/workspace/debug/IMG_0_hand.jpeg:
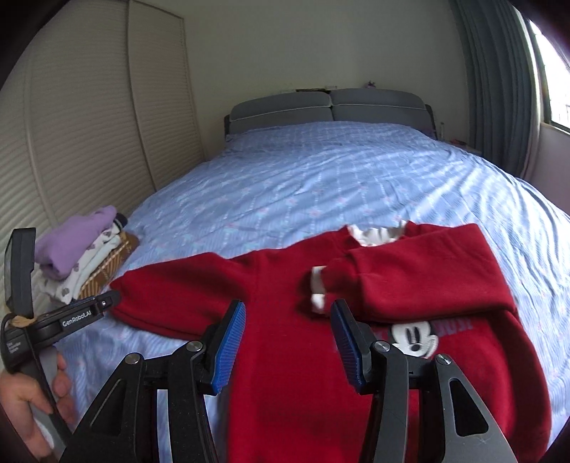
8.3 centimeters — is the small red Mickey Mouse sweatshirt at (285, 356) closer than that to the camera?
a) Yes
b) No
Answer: b
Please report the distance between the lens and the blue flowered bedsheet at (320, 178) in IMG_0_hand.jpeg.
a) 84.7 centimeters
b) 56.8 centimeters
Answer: b
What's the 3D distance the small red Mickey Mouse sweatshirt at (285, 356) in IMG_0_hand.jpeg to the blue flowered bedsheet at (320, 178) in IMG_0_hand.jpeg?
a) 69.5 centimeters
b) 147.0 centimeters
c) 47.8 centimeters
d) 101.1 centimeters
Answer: c
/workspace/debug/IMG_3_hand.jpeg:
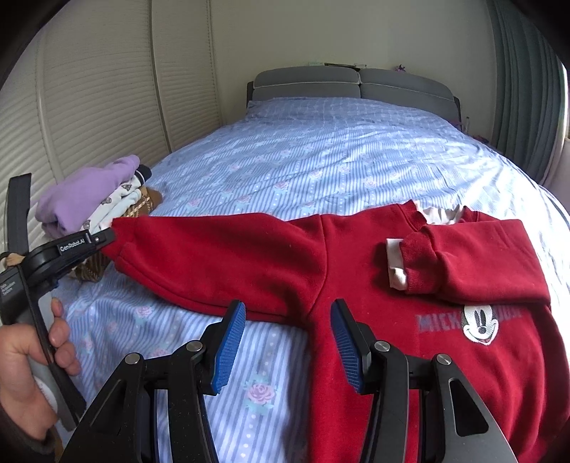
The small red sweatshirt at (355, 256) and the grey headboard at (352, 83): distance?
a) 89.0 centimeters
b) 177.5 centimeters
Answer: b
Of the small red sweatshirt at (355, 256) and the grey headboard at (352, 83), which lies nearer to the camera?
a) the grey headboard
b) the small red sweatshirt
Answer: b
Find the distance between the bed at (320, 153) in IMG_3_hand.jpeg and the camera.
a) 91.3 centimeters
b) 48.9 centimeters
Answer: b
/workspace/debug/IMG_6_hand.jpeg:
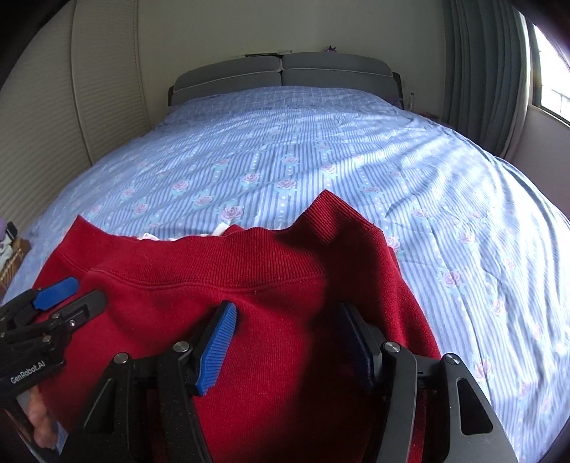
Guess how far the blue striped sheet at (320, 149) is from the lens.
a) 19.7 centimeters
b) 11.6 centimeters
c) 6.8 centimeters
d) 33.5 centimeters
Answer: d
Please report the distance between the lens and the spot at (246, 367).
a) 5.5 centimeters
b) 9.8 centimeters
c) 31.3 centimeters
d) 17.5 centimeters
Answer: b
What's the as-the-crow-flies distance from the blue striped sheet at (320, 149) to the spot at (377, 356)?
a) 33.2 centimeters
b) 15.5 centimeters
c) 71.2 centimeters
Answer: a
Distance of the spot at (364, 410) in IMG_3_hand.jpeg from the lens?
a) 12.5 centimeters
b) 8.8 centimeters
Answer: a
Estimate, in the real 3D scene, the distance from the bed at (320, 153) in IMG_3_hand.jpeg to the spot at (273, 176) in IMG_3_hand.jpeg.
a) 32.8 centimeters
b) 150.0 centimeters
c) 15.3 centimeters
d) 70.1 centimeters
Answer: c
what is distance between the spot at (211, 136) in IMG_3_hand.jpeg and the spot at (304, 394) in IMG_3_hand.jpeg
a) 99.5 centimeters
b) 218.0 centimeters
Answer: a
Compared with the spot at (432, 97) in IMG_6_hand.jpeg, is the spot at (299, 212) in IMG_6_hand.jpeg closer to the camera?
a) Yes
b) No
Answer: a
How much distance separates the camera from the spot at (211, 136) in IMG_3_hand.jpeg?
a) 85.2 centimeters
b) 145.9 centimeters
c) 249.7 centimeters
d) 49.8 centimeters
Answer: a
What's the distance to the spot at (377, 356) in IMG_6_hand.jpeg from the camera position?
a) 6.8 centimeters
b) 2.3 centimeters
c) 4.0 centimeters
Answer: a
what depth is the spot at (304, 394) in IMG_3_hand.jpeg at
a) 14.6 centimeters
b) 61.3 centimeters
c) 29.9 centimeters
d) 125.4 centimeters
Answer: a
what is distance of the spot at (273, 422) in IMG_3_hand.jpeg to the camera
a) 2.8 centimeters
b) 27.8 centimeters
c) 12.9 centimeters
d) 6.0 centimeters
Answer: c
